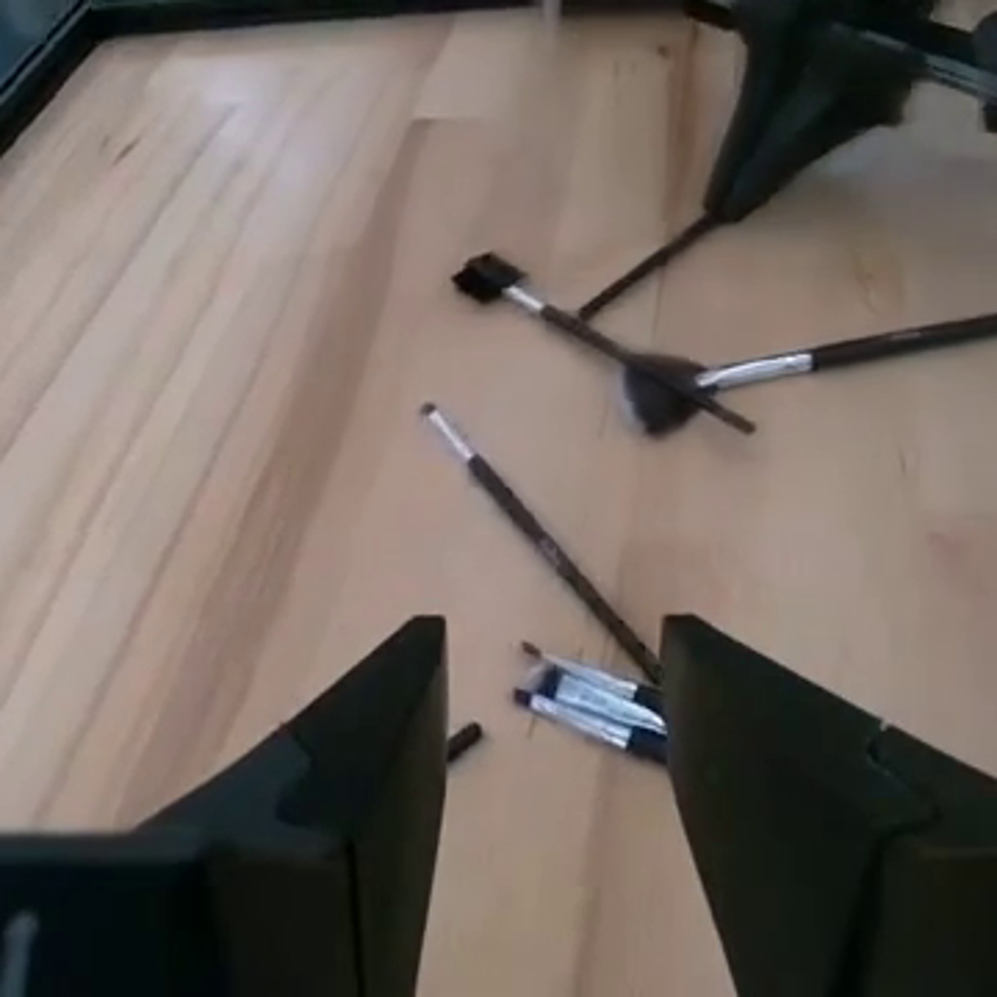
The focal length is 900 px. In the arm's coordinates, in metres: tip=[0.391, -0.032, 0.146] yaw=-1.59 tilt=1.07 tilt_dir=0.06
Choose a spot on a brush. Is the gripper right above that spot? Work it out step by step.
Brush: at (654, 411)
Spot straight below the gripper: (604, 977)
Error right in the image ~ 0.035 m
Error up in the image ~ 0.183 m
Image right, in the arm's axes = (cos(yaw), sin(yaw)) = (cos(-1.59), sin(-1.59)) = (-0.019, -1.000)
Image up, in the arm's axes = (-sin(yaw), cos(yaw)) = (1.000, -0.019)
Move = error right * image right + error up * image up = 0.035 * (-0.019, -1.000) + 0.183 * (1.000, -0.019) = (0.182, -0.038) m
Target = tip + move = (0.391, -0.032) + (0.182, -0.038) = (0.573, -0.070) m
Length of the move = sqrt(0.182**2 + (-0.038)**2) = 0.186 m
Lined up (within 0.02 m)? 0.186 >= 0.02, so no
